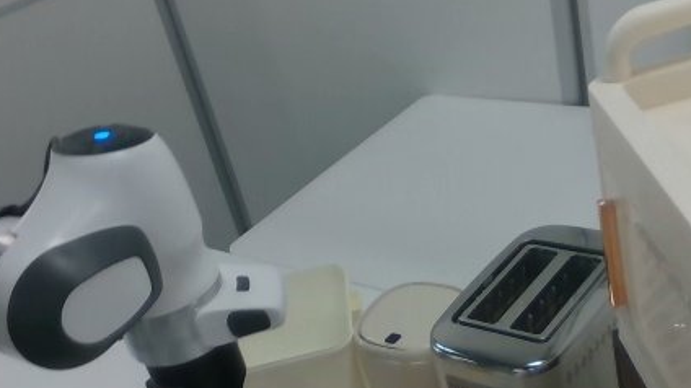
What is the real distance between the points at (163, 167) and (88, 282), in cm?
10.4
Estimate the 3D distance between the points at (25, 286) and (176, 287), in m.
0.12
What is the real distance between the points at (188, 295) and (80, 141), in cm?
13.5
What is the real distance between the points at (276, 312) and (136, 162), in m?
0.16
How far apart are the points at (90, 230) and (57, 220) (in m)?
0.02
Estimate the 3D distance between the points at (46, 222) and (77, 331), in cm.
7.6
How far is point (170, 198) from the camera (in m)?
0.70
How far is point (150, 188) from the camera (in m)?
0.69
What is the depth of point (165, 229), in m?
0.71
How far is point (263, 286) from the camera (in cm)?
77.7
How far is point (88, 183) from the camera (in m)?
0.67
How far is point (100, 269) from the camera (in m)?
0.65
